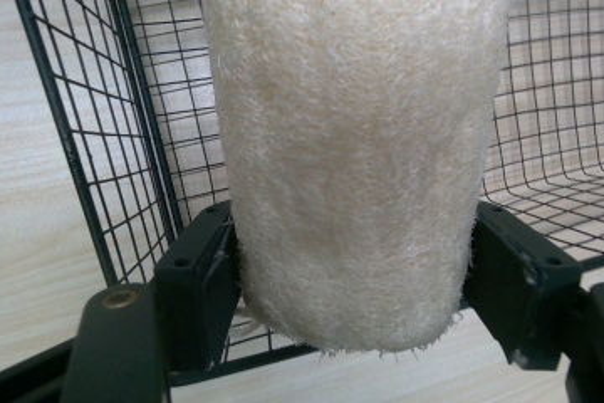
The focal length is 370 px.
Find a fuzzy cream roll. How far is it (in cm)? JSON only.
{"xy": [353, 167], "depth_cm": 5.6}
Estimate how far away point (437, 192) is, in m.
0.06
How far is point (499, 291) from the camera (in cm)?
7.7
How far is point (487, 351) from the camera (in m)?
0.22
